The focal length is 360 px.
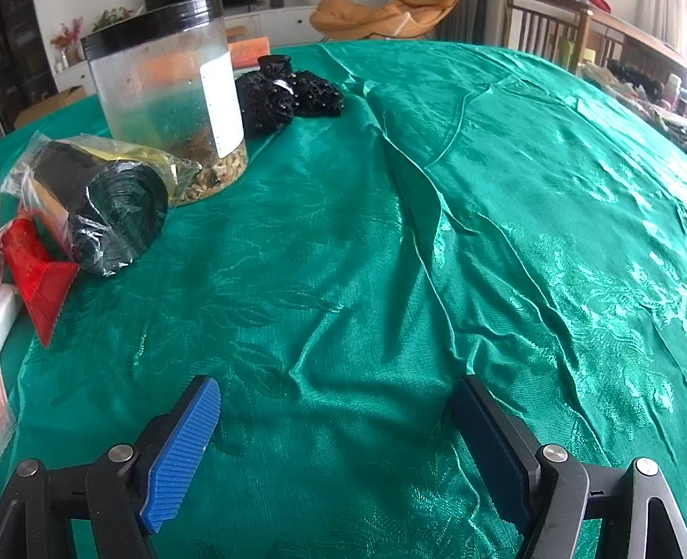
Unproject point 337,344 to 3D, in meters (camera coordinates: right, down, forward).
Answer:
(-0.002, 0.024, 0.131)

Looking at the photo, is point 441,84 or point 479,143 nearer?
point 479,143

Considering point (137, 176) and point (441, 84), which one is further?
point (441, 84)

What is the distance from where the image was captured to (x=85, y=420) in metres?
0.106

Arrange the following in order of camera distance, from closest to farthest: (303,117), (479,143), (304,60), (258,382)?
1. (258,382)
2. (479,143)
3. (303,117)
4. (304,60)

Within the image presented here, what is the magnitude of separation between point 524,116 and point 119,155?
329mm

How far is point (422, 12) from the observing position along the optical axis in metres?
1.560

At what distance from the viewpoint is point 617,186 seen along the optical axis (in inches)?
8.29

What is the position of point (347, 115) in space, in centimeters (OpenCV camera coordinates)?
(0.4, -13.3, 26.8)

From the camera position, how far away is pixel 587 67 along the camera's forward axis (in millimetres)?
614

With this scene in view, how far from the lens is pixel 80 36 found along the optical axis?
1749 millimetres

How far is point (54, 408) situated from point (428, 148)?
26.2 centimetres

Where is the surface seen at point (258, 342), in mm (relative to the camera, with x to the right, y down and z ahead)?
(-33, 24, 133)

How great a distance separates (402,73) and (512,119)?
0.151 m

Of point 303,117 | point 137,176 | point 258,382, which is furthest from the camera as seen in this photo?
point 303,117

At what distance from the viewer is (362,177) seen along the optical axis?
204 mm

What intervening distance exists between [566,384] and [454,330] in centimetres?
5.2

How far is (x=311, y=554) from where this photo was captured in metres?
0.082

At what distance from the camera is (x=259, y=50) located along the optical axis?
0.378 meters

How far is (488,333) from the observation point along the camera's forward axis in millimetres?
132

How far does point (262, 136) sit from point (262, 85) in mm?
40

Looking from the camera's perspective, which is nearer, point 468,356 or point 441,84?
point 468,356

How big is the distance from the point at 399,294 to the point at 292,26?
9.092 ft
